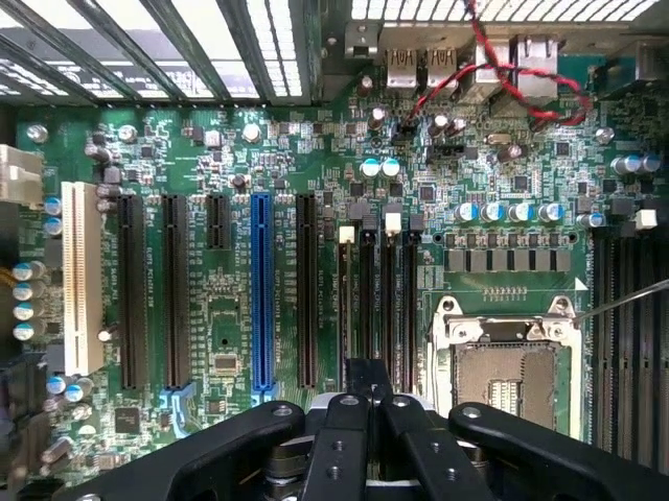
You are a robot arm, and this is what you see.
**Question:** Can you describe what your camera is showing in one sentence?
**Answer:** My black gripper is reaching over a green computer motherboard with expansion slots, memory slots and a processor socket.

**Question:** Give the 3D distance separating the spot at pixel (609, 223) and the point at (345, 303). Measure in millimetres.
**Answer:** about 135 mm

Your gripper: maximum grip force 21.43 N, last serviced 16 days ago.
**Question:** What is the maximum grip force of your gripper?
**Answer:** My gripper's maximum grip force is 21.43 N.

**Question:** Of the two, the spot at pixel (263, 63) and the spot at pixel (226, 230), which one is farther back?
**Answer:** the spot at pixel (226, 230)

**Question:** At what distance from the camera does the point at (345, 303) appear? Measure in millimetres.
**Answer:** about 196 mm

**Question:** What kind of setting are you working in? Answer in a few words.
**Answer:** Inside an open computer case

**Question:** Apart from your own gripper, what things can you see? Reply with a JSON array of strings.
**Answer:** ["green motherboard", "processor socket", "memory slots", "black expansion slots", "blue expansion slot", "white expansion slot", "capacitors", "red and black wires", "metal case"]

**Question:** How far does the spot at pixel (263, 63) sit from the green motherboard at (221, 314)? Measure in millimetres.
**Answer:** about 113 mm

